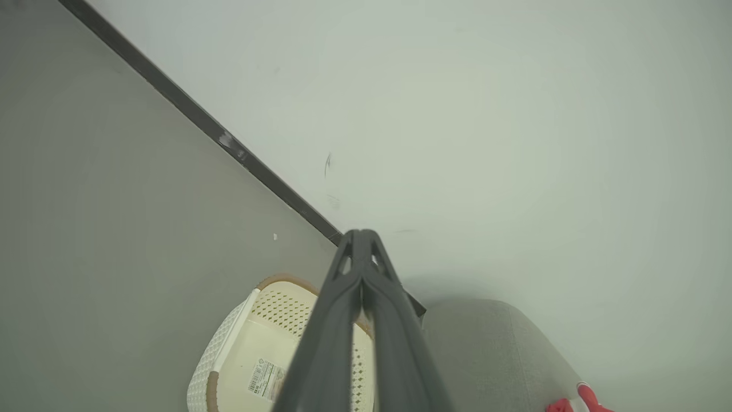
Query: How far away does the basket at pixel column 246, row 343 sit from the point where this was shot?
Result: 0.493 m
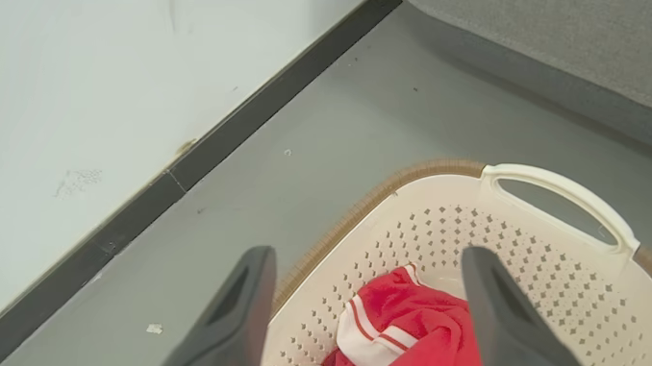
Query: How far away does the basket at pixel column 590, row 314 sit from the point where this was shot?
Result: 0.318 m
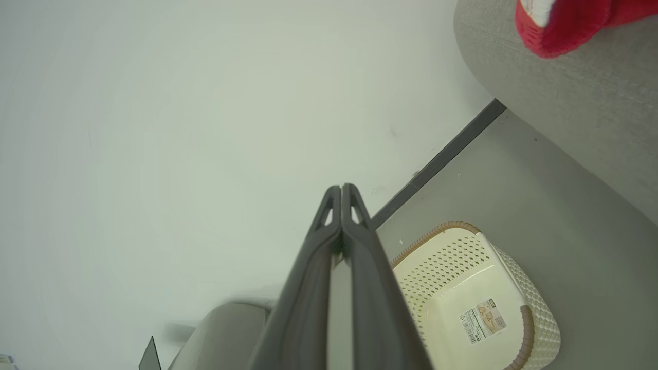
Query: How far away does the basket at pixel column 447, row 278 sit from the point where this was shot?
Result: 0.534 m
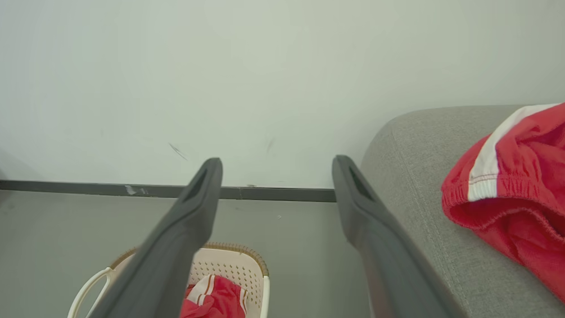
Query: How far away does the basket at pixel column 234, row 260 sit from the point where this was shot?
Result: 0.510 m
